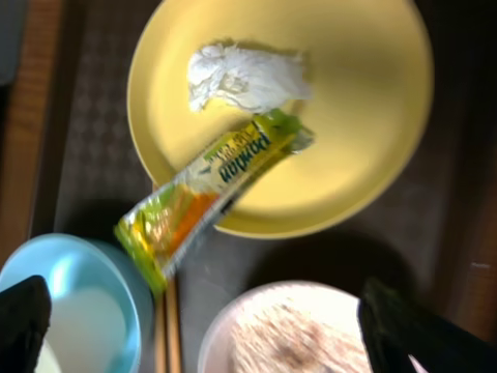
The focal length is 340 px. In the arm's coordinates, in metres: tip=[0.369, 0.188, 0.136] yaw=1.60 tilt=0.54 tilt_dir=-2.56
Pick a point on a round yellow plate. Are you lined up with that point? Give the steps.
Round yellow plate: pixel (360, 39)
Spot straight below the gripper: (262, 241)
Offset right in the image ~ 0.062 m
Offset up in the image ~ 0.128 m
Image right, in the arm's axes = (cos(yaw), sin(yaw)) = (cos(1.60), sin(1.60)) = (-0.029, 1.000)
Image up, in the arm's axes = (-sin(yaw), cos(yaw)) = (-1.000, -0.029)
Move = offset right * image right + offset up * image up = 0.062 * (-0.029, 1.000) + 0.128 * (-1.000, -0.029) = (-0.130, 0.058) m
Target = tip + move = (0.369, 0.188) + (-0.130, 0.058) = (0.239, 0.246) m
Length of the move = sqrt((-0.130)**2 + 0.058**2) = 0.142 m
Lined up (within 0.02 m)? 0.142 >= 0.02, so no
